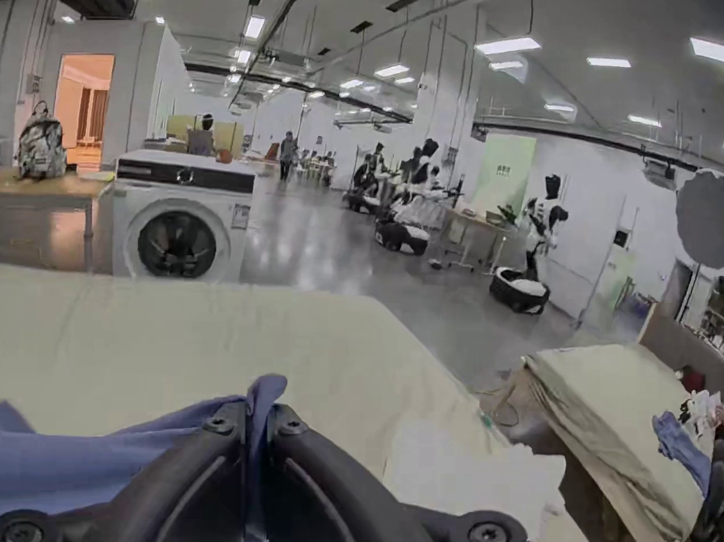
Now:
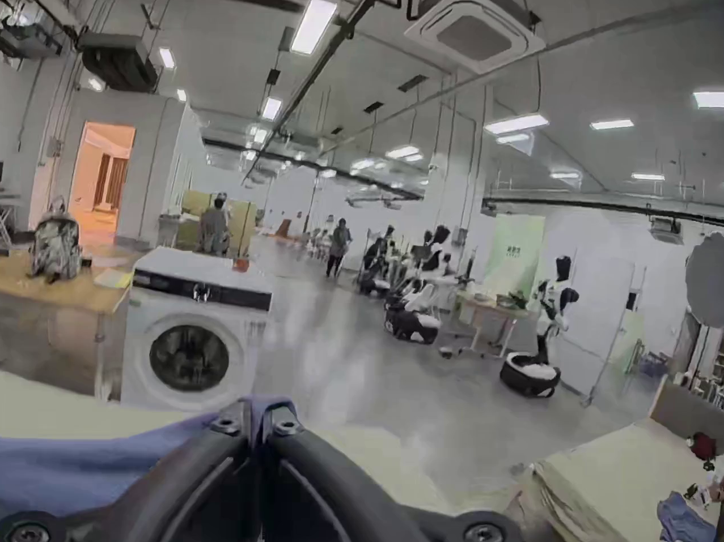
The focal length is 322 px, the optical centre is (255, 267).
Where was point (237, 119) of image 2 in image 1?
[220, 43]
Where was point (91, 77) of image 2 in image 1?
[66, 10]
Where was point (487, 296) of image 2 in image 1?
[476, 212]
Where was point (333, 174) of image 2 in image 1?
[321, 95]
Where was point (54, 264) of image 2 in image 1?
[40, 164]
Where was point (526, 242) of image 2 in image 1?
[517, 162]
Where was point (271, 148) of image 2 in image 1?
[256, 70]
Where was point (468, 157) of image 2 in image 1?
[458, 79]
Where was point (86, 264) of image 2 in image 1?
[71, 168]
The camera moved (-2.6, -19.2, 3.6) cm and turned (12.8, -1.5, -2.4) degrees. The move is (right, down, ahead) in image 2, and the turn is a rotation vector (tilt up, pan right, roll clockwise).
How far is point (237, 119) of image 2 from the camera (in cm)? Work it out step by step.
Same point in image 1: (220, 43)
Lens distortion: too large to triangulate
Depth by eye ~ 750.8 cm
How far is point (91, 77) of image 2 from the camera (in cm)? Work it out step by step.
Same point in image 1: (66, 10)
Lens distortion: too large to triangulate
Depth by eye ~ 536.3 cm
